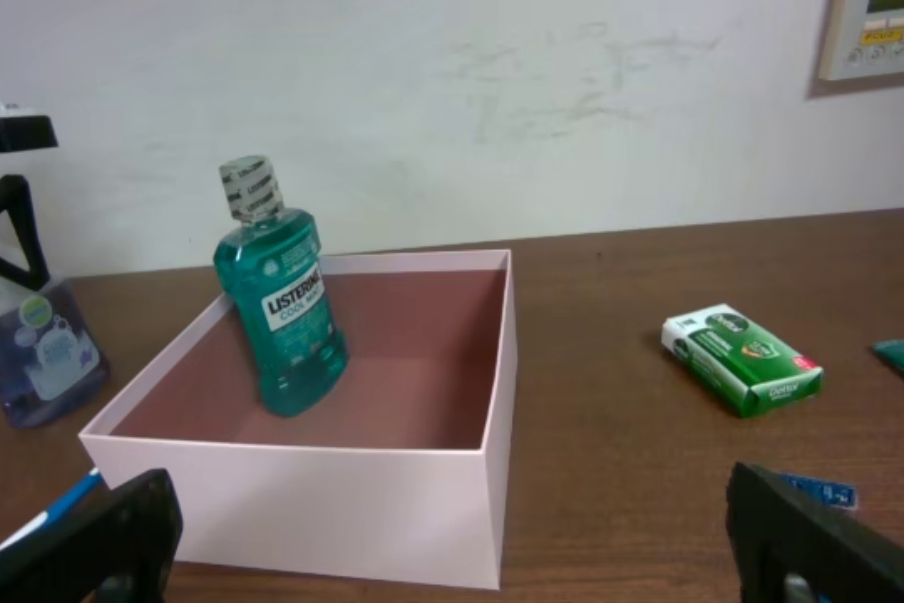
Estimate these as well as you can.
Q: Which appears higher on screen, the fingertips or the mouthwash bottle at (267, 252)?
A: the mouthwash bottle at (267, 252)
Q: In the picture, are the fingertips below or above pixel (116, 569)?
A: above
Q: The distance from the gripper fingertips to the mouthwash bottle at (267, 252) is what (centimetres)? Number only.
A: 27.2
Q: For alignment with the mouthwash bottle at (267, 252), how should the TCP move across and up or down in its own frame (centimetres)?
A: 10.8 left; 4.2 down
